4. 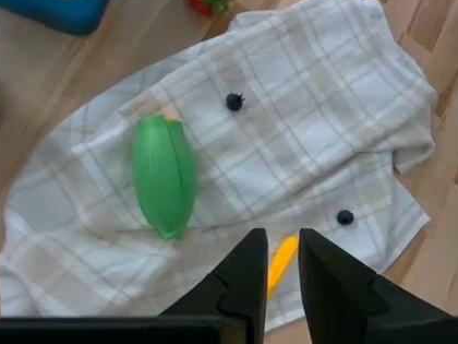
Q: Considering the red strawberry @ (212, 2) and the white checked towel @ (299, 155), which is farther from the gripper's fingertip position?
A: the red strawberry
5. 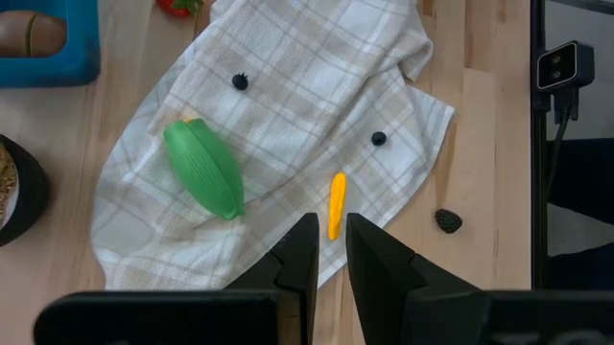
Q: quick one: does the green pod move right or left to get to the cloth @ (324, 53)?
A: right
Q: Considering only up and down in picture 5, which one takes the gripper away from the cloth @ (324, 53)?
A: down
